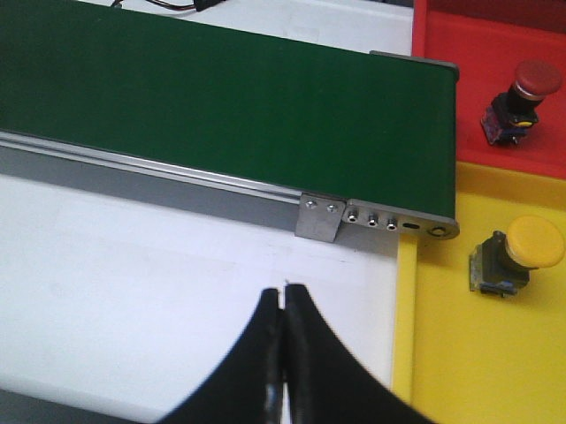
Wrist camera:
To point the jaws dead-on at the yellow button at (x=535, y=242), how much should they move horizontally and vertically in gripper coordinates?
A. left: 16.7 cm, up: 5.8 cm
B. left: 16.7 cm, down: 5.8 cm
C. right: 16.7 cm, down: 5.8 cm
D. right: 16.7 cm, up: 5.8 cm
C. right: 16.7 cm, down: 5.8 cm

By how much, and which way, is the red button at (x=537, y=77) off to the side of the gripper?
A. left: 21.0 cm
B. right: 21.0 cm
B. right: 21.0 cm

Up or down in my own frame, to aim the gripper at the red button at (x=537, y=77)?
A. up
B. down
A. up

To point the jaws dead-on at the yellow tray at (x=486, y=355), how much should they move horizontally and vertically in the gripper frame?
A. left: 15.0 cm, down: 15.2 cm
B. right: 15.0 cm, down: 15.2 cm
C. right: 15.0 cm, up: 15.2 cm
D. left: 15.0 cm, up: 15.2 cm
B. right: 15.0 cm, down: 15.2 cm

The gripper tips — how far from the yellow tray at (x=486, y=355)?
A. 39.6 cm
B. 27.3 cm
B. 27.3 cm

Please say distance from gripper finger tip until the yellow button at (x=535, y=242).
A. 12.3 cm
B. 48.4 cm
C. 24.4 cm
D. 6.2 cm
C. 24.4 cm

